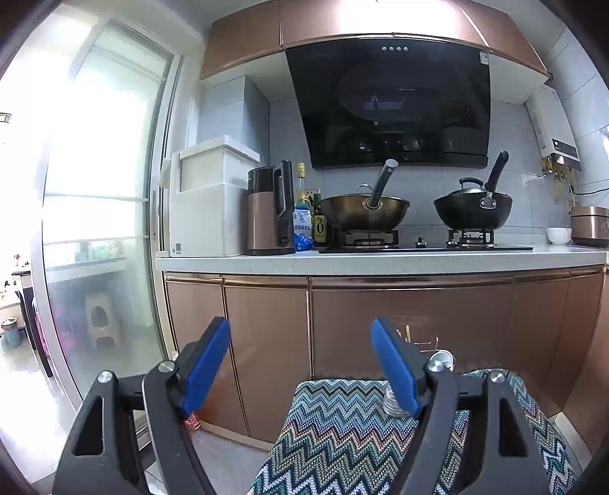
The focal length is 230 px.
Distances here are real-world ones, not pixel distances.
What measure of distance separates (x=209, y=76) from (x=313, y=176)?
29.60 inches

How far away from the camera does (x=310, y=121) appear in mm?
911

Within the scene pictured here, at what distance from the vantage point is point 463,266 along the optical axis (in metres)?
0.465

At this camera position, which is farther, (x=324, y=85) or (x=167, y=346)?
(x=167, y=346)

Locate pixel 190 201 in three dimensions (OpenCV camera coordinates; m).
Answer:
(-0.355, -0.174, 0.671)

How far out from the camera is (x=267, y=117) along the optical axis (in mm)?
1123

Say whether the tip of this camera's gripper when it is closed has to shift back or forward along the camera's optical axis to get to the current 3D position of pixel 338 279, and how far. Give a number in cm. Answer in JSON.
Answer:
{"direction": "forward", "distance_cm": 43.1}

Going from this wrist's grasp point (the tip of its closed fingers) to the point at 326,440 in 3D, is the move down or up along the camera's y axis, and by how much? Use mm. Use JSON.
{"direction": "down", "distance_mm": 330}

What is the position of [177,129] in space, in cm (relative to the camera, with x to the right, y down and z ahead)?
(-59.9, -61.1, 89.3)

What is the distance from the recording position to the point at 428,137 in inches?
33.20

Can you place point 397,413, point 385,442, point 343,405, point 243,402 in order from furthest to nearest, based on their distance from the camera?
point 243,402 → point 343,405 → point 397,413 → point 385,442

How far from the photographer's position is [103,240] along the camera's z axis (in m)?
0.673

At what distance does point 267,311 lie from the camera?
62.6cm

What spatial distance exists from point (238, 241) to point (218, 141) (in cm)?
32.3

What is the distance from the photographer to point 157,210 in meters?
0.866

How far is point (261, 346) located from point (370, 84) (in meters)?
0.998

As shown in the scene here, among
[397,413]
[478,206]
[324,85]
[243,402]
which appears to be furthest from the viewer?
[324,85]

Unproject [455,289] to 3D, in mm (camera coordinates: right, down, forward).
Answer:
(379, 82, 481)

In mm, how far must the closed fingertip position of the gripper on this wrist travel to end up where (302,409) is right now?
446

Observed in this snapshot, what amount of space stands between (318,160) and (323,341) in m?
0.823

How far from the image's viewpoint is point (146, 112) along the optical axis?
77.6cm

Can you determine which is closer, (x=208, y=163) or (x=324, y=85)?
(x=208, y=163)

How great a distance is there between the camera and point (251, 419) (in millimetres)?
700

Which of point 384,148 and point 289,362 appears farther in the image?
point 384,148

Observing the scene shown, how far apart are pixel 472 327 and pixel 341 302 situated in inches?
14.57

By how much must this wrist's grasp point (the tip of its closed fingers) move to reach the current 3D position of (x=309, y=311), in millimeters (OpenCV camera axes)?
(20, 107, 463)

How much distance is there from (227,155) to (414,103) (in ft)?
2.364
